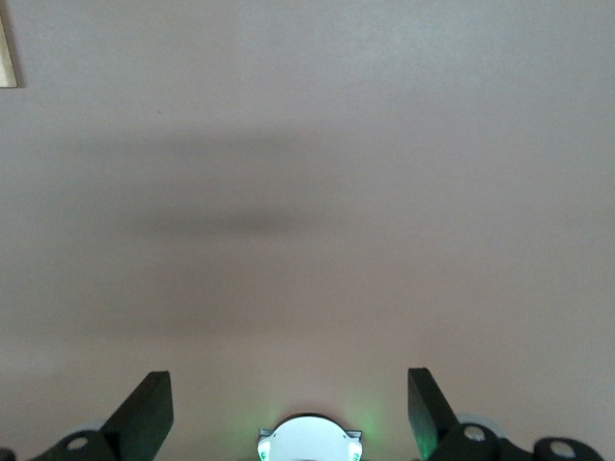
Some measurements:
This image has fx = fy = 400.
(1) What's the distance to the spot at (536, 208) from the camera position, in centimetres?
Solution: 56.5
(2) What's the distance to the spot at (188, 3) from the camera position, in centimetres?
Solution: 49.8
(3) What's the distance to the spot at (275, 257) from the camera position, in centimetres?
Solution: 61.2
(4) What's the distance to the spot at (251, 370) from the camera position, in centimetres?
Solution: 68.9
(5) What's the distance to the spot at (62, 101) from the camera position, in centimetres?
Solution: 54.7
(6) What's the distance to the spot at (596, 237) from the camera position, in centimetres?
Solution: 57.4
